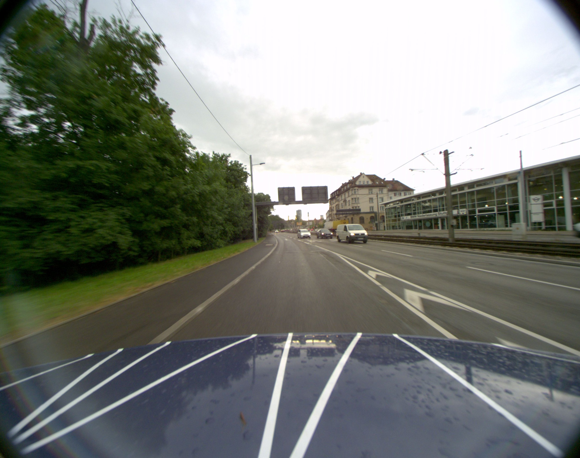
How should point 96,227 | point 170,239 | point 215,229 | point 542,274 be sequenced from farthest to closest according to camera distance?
point 215,229
point 170,239
point 96,227
point 542,274

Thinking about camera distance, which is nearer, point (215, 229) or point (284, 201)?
point (215, 229)

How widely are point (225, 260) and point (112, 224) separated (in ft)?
16.0

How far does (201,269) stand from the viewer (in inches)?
331

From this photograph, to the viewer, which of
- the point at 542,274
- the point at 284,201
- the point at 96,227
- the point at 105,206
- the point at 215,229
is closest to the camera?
the point at 542,274

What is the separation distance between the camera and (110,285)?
6.63 meters

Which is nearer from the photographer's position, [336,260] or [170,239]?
[336,260]

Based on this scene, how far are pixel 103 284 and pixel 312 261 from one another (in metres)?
8.42

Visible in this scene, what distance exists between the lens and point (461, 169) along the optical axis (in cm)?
1679

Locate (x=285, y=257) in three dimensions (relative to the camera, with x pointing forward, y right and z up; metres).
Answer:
(12.17, -0.33, -1.56)

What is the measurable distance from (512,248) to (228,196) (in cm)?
2657

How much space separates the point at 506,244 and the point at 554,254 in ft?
18.2

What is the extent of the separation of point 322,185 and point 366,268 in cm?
2589

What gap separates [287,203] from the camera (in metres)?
30.8

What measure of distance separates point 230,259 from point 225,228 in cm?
1067

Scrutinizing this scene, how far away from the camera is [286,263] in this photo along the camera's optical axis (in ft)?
33.1

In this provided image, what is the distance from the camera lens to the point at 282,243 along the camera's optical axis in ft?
77.8

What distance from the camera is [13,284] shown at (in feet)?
25.0

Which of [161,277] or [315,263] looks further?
[315,263]

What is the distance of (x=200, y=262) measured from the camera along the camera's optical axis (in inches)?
409

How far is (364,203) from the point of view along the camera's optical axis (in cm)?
7500

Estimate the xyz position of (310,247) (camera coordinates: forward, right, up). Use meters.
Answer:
(16.92, 1.61, -1.37)

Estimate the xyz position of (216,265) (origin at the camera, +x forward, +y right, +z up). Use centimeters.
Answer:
(950, -350, -157)
